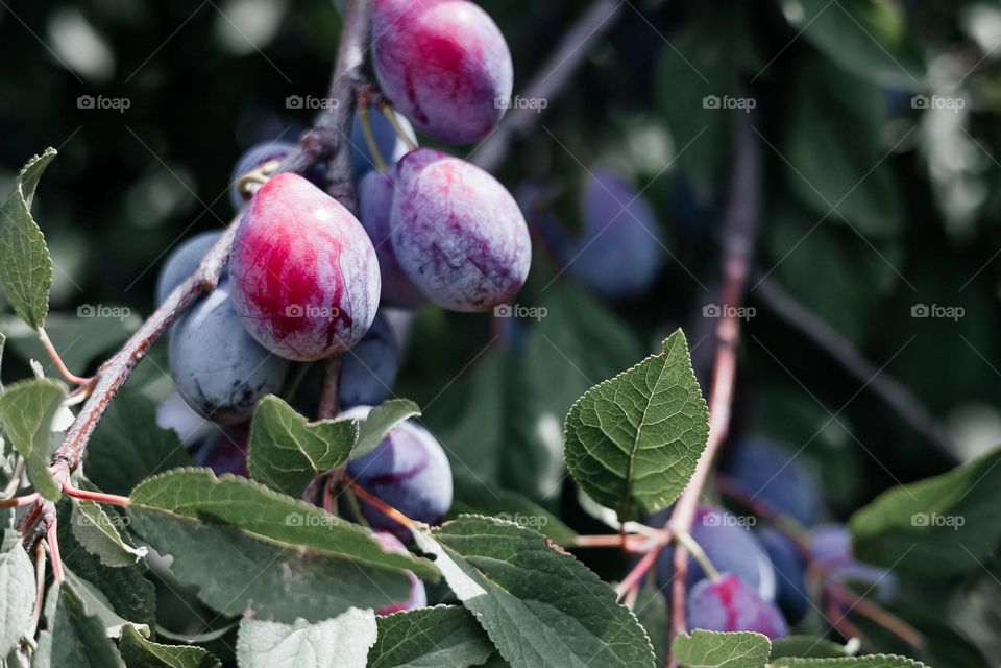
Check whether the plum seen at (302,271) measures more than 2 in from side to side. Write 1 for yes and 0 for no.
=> 0
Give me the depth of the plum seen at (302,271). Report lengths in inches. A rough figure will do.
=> Around 13 in
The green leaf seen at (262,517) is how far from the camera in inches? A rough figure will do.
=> Around 13 in
